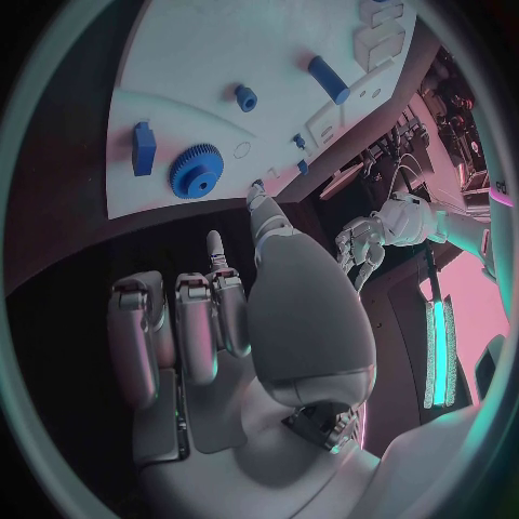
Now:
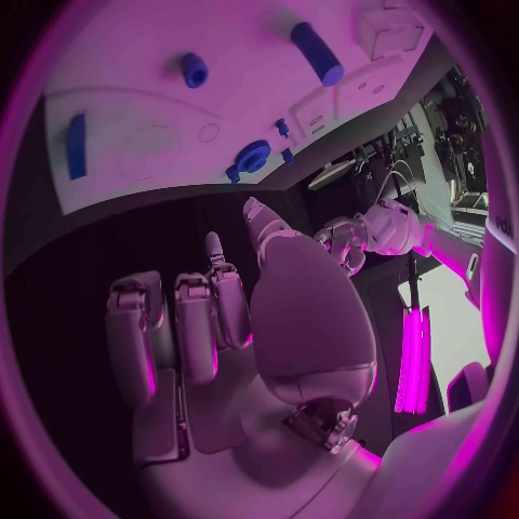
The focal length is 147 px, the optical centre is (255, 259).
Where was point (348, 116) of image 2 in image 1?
[353, 122]
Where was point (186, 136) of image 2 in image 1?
[224, 153]
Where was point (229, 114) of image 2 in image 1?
[259, 132]
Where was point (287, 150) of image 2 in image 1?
[302, 162]
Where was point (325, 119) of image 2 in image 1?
[334, 128]
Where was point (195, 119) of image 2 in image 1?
[233, 138]
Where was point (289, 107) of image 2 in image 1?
[304, 122]
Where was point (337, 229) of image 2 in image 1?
[356, 229]
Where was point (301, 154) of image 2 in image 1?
[314, 163]
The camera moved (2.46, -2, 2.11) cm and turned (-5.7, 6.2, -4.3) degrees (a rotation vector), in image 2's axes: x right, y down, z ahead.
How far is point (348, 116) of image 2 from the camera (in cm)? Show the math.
Match in image 1: (353, 122)
Lens distortion: too large to triangulate
Depth by eye ~ 19.7 cm
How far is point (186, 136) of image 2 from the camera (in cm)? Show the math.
Match in image 1: (224, 153)
Lens distortion: too large to triangulate
Depth by eye ~ 11.5 cm
